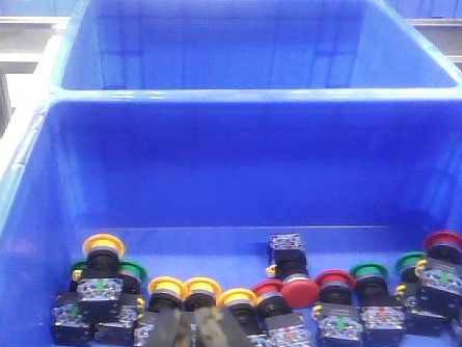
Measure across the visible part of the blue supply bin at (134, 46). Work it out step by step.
Actual size ≈ 42.5 cm
Edge pixels: (64, 44), (434, 47)
Size in the image = sqrt((434 - 64)^2 + (47 - 44)^2) = 370 px
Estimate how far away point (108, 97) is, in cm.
47.8
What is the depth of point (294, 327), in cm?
44.3
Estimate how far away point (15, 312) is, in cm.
35.1
